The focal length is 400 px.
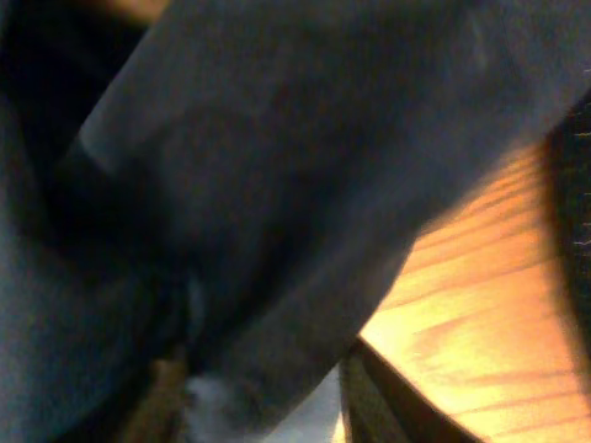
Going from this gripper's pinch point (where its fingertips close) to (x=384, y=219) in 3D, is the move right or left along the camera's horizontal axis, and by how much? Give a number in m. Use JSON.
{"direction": "right", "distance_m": 0.039}

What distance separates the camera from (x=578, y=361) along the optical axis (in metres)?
0.208

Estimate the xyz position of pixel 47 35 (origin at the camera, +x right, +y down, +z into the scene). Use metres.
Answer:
(-0.083, -0.062, 0.125)

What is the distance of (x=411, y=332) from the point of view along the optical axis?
18.8cm

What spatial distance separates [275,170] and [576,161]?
0.403 ft

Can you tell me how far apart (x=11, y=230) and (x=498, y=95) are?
6.75 inches

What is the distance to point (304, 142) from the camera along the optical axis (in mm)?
138

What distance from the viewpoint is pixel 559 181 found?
174 mm

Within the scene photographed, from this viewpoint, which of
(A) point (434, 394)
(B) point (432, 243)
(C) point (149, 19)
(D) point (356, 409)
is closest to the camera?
(D) point (356, 409)

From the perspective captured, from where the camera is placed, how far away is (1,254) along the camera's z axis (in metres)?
0.124

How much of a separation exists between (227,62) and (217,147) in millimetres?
28

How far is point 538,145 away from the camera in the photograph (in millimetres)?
169

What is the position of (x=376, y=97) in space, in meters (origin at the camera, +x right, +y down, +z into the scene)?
(0.027, -0.042, 0.138)

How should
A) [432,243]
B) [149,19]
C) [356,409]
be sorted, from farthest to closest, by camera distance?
[432,243] → [149,19] → [356,409]

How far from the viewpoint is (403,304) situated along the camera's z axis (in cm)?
18.3

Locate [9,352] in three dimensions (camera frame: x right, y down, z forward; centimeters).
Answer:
(-9.5, 4.3, 12.3)

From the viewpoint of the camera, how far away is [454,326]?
0.626ft

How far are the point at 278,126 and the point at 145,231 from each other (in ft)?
0.196

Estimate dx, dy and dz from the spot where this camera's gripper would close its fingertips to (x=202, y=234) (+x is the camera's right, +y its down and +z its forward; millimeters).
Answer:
(-24, -30, 44)

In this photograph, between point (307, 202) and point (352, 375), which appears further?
point (307, 202)

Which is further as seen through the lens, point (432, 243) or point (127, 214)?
point (432, 243)

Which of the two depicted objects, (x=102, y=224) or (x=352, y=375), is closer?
(x=352, y=375)

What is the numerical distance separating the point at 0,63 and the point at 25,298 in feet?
0.255

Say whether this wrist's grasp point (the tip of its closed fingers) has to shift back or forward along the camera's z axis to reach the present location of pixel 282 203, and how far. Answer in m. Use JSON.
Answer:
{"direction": "forward", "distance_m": 0.044}

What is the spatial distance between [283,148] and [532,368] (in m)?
0.168

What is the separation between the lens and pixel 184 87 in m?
0.128

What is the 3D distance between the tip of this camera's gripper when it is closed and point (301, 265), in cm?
4.3
